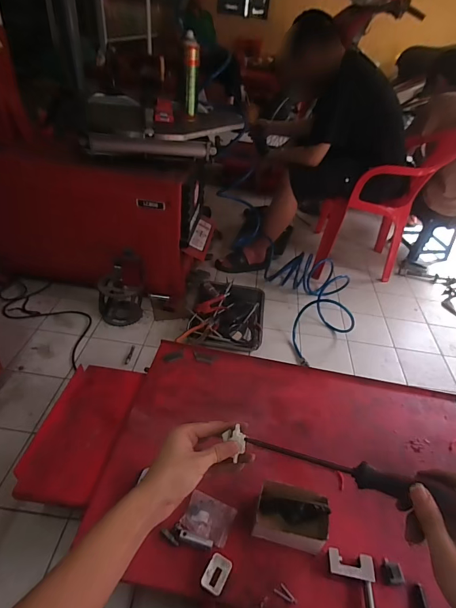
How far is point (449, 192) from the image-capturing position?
170.1cm

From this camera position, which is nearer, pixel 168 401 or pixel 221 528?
pixel 221 528

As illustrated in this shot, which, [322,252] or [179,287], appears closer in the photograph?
[179,287]

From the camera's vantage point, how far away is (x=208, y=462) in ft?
1.348

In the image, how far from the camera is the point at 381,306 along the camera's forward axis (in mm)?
1635

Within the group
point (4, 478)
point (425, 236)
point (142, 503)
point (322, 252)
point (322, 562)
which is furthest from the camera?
point (425, 236)

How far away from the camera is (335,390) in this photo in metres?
1.005

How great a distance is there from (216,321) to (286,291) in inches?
17.71

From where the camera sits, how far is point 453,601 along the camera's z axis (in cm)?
29.9

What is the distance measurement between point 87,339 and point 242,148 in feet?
5.383

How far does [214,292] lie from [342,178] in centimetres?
70.3

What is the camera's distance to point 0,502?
85.1 centimetres

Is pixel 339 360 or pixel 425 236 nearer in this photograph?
pixel 339 360

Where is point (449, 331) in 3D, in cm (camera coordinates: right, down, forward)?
(97.4, 12.4, 152.3)

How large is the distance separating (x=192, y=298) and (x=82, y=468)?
835 mm

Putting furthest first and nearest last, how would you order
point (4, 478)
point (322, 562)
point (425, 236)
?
1. point (425, 236)
2. point (4, 478)
3. point (322, 562)

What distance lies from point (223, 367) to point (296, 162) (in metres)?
0.929

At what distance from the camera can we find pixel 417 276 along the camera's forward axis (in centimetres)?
183.3

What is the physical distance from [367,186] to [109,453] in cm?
145.3

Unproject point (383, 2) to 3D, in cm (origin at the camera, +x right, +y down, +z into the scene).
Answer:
(76.7, -148.3, 177.9)

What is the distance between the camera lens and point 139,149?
3.808ft

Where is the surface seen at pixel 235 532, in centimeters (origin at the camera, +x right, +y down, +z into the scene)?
(1.6, 45.9, 69.1)

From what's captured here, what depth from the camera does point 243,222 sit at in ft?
7.064
